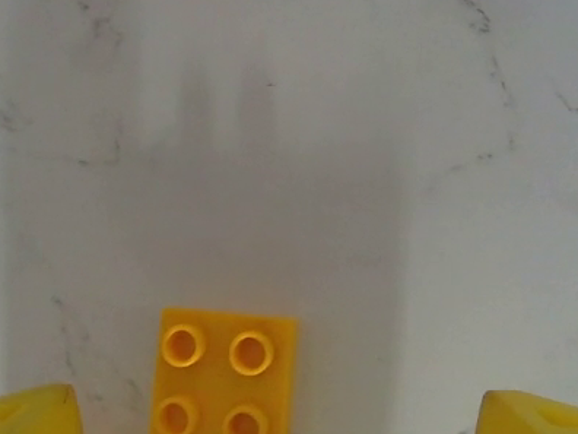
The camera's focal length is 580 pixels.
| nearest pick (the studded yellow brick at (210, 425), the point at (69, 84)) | the studded yellow brick at (210, 425) |
